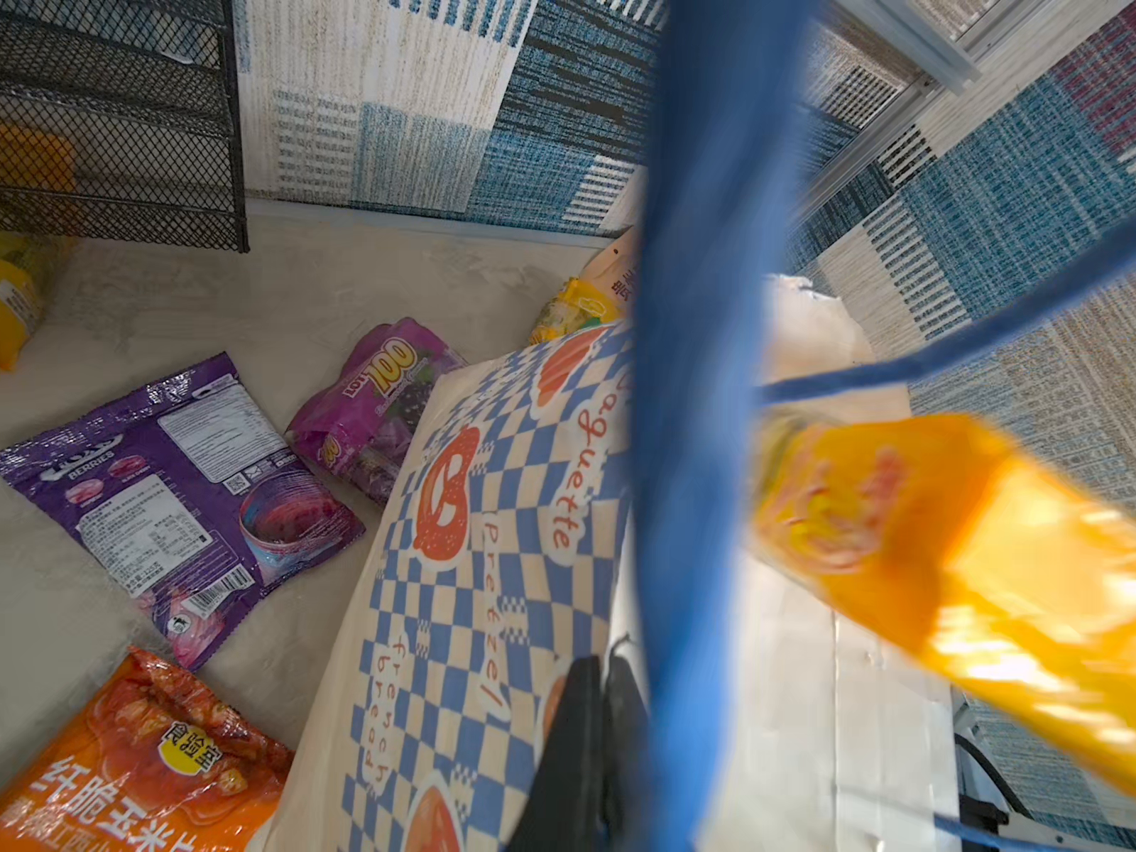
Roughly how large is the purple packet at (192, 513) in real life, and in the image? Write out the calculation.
Actual size ≈ 16.3 cm
Edge pixels: (105, 405), (261, 598)
Size in the image = √((261 − 105)² + (598 − 405)²) = 248 px
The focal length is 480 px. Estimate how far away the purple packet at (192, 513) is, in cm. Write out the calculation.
Depth = focal length × actual size ÷ size in the image = 480 × 16.3 ÷ 248 = 31.5 cm
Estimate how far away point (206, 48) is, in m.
0.339
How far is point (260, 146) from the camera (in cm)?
44.3
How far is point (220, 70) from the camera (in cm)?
35.2
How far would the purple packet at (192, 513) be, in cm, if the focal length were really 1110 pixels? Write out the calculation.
Depth = focal length × actual size ÷ size in the image = 1110 × 16.3 ÷ 248 = 73.0 cm
